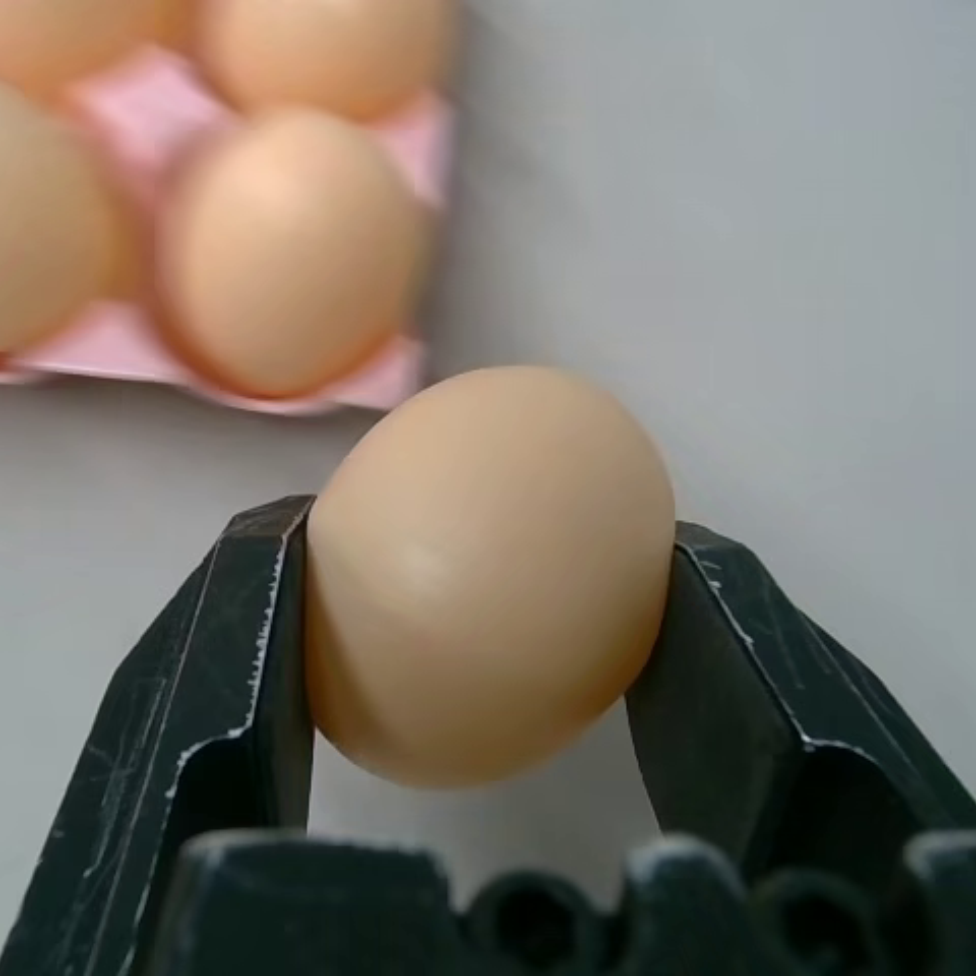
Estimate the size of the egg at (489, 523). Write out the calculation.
Actual span ≈ 4.3 cm
Edges: (489, 369), (489, 781)
Span in the image = 781 - 369 = 412 px
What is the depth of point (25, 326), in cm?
12.5
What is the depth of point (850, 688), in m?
0.065
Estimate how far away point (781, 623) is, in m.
0.069
